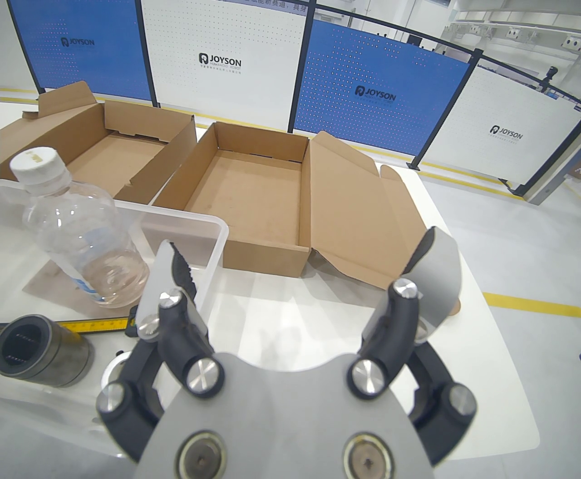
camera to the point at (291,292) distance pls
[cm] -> Looks like 30.3 cm.
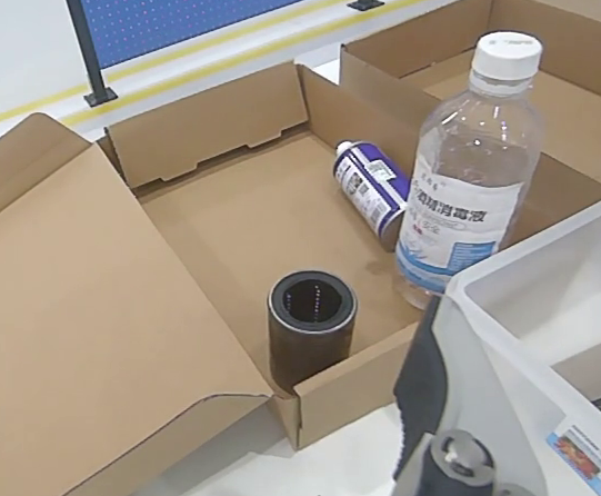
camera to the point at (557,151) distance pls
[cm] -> Looks like 55.0 cm.
